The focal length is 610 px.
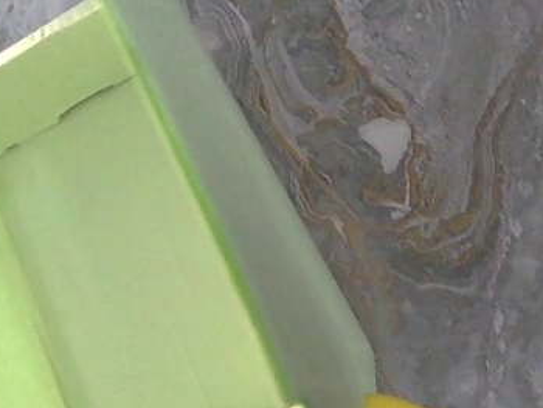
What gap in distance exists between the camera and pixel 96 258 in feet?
0.767

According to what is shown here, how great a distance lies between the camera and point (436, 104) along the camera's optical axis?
0.741ft

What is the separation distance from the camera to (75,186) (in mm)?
242

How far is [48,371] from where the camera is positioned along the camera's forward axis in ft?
0.749

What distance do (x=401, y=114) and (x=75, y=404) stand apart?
0.520 ft

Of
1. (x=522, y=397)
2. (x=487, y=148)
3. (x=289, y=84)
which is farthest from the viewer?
(x=289, y=84)

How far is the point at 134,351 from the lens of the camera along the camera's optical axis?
22.3 cm

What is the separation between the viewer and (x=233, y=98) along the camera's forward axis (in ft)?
0.801

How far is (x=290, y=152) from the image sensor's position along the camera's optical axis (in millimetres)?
233

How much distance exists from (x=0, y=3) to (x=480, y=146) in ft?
0.701

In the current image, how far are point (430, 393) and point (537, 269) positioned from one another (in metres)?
0.057

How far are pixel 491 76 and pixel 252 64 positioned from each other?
95 mm

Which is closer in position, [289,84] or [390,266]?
[390,266]

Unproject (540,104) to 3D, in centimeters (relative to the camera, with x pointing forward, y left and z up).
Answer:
(21.7, -10.1, 3.8)

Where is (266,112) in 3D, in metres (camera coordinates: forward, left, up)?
(0.240, 0.002, 0.036)

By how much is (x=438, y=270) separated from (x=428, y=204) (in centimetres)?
2.5

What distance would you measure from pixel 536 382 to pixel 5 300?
18.9 cm

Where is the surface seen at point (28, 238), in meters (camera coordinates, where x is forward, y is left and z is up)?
(0.243, 0.091, -0.013)

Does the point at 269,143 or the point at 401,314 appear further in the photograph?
the point at 269,143

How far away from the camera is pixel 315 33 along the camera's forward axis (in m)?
0.244

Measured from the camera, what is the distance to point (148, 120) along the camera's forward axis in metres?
0.239

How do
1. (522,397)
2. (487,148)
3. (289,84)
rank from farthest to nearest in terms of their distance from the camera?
(289,84) → (487,148) → (522,397)

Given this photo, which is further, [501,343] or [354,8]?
[354,8]
